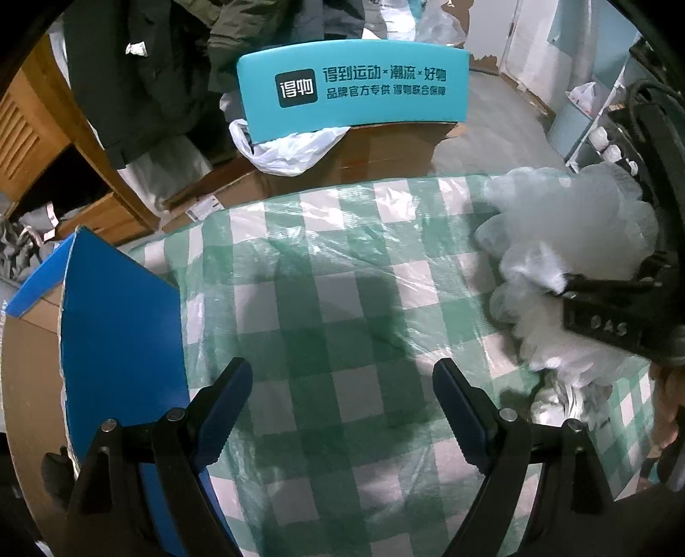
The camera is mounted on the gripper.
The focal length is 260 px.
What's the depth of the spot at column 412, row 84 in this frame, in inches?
11.2 in
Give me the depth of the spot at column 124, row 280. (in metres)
0.123 m
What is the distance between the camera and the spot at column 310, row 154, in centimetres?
33.0 cm
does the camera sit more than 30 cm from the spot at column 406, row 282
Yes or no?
no
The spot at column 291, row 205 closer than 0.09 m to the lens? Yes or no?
no
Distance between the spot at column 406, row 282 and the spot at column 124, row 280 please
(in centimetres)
19.8 cm
